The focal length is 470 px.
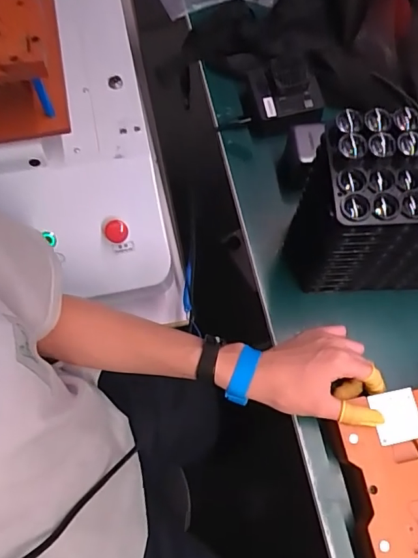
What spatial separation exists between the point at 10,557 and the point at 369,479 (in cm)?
30.6

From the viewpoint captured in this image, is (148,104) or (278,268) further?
(148,104)

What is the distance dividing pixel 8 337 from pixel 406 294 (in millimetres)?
419

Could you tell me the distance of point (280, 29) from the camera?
59.3cm

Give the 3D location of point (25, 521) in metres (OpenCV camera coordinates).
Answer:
(-0.116, 0.154, 0.282)

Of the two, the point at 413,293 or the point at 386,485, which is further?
the point at 413,293

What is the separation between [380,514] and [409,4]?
0.538 m

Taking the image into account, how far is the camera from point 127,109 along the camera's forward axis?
2.044ft

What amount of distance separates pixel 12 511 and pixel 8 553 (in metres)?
0.023

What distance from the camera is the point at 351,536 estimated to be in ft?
1.403

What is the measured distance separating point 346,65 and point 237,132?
149 millimetres

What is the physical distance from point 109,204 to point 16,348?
0.323 m

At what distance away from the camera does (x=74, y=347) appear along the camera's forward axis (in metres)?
0.480

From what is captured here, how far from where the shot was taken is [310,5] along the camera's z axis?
572 mm

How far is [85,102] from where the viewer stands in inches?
25.21

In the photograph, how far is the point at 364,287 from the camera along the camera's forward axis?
0.527 metres

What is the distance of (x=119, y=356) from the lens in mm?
479

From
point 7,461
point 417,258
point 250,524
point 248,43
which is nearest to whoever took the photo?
point 7,461

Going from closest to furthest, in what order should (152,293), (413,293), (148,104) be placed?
(413,293)
(152,293)
(148,104)

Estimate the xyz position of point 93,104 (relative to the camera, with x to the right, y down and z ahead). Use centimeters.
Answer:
(-14.6, -21.6, 63.9)

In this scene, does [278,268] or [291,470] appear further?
[291,470]

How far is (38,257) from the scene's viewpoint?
1.471 feet

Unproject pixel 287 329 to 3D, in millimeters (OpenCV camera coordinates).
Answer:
(97, 66, 577)
